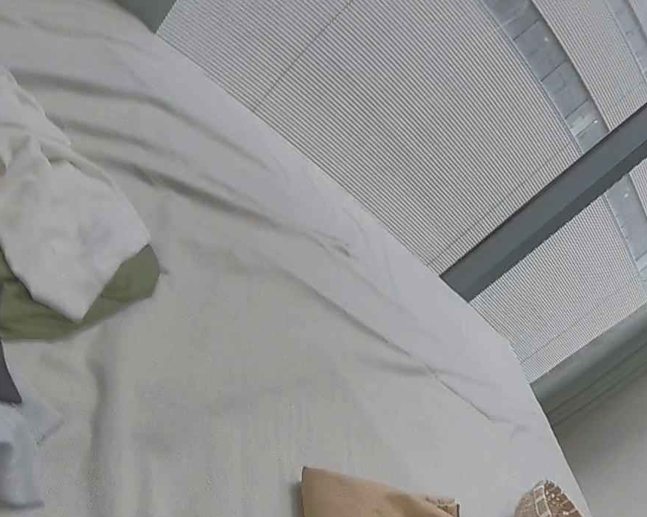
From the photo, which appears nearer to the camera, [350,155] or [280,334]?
[280,334]

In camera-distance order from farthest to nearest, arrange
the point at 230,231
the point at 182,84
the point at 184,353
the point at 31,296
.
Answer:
the point at 182,84
the point at 230,231
the point at 184,353
the point at 31,296

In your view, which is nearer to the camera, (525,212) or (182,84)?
(182,84)

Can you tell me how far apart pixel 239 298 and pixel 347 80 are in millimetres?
952

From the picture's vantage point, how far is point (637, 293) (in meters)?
1.434

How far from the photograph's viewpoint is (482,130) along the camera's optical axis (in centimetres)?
124.0

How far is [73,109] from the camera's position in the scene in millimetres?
440

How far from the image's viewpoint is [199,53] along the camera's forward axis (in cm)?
108.0

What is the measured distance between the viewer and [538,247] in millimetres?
1333

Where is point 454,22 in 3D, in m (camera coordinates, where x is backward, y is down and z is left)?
(-1.076, -0.739, -0.376)

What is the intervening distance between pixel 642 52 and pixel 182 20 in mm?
1528

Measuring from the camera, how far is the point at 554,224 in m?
1.270

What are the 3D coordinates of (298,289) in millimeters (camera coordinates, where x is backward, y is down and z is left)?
(-519, 42, 34)

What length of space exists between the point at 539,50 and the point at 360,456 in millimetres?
1347

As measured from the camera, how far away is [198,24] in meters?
1.046

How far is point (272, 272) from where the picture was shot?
0.503 m

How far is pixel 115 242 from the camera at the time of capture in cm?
31.6

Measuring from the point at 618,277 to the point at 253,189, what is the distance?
158.2 centimetres

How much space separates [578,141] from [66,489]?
1647 millimetres

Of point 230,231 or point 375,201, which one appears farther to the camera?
point 375,201

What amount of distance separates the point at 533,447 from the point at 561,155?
1064 millimetres

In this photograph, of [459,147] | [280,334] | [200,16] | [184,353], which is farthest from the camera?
[459,147]

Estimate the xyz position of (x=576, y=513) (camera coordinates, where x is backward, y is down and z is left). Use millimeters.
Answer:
(-493, 441, -456)
